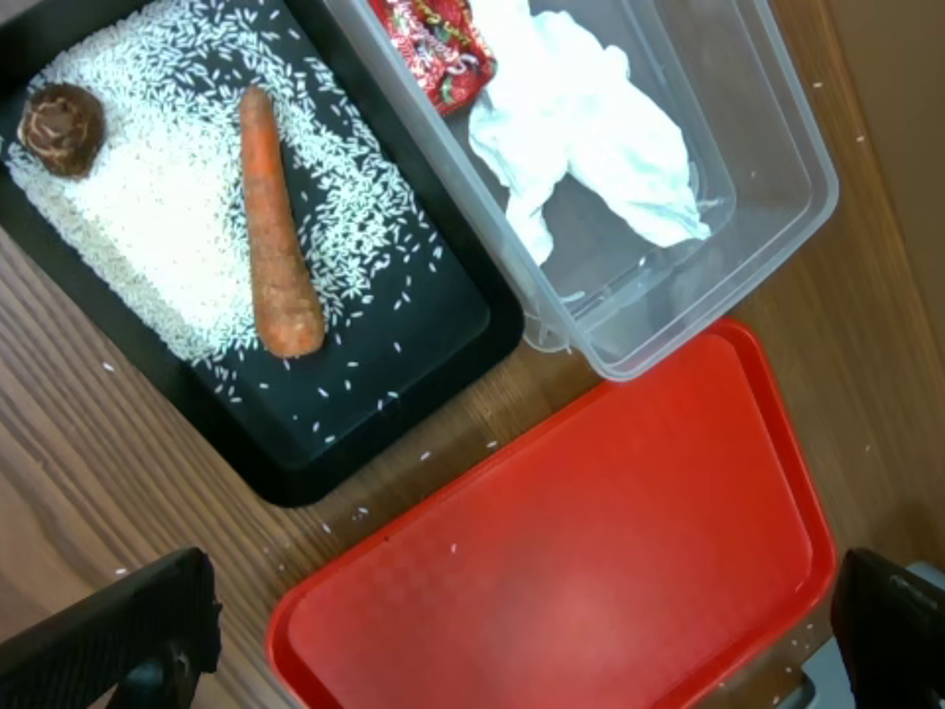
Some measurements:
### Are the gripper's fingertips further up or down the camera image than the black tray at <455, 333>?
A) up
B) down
B) down

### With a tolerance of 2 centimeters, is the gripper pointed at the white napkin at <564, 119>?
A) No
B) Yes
A) No

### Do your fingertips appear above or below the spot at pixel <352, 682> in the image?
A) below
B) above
B) above

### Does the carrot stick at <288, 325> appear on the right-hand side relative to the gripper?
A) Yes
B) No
B) No

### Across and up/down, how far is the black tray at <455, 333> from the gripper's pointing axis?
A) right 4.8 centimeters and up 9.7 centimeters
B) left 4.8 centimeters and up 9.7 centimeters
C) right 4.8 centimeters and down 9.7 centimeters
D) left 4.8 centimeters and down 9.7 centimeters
D) left 4.8 centimeters and down 9.7 centimeters

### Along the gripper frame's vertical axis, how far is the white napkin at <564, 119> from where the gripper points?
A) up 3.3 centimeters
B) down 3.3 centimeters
A) up 3.3 centimeters

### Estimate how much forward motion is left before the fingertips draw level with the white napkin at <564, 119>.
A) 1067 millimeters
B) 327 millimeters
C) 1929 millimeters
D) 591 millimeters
B) 327 millimeters

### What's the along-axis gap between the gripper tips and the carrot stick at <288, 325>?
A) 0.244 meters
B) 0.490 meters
A) 0.244 meters

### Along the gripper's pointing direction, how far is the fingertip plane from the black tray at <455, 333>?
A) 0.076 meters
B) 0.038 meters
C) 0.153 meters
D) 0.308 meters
D) 0.308 meters

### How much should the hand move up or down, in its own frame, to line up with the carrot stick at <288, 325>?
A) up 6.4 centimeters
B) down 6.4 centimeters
B) down 6.4 centimeters

